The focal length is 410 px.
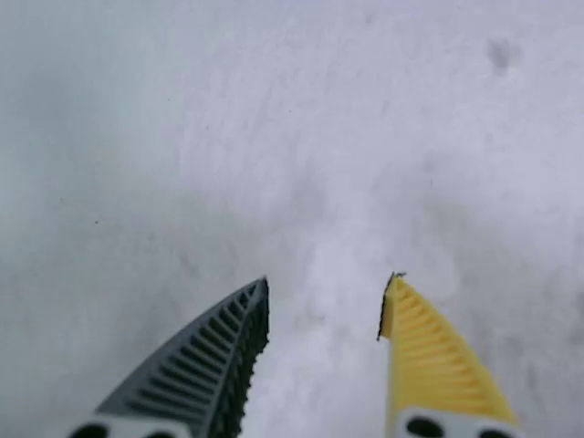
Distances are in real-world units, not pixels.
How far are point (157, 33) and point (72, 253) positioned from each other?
4.18 inches

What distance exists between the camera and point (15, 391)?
153 millimetres

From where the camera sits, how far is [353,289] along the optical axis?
0.532ft

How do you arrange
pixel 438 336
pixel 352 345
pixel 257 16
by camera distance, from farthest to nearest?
1. pixel 257 16
2. pixel 352 345
3. pixel 438 336

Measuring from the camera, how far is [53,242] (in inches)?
6.52

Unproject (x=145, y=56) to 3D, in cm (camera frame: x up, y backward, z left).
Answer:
(7.2, -19.0, 6.2)

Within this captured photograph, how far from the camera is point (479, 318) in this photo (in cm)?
16.3

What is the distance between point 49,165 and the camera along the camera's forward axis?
17.5cm

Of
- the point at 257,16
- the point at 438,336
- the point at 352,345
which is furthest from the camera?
the point at 257,16

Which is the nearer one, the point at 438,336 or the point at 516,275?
the point at 438,336

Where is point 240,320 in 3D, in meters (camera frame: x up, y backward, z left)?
(-0.028, -0.107, 0.011)

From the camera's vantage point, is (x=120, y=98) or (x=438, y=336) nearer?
(x=438, y=336)

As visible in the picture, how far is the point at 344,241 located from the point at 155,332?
8.1cm

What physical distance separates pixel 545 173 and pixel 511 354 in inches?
2.99

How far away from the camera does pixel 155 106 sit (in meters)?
0.182

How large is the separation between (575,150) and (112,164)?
0.198m

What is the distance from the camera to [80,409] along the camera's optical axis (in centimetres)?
15.3

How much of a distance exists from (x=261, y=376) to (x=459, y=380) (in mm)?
83

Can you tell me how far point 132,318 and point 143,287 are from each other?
0.012 m

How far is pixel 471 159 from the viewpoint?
0.576 ft

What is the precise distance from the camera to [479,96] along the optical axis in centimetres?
18.2

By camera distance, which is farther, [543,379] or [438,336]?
[543,379]

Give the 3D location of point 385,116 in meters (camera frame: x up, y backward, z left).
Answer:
(0.042, -0.180, -0.045)
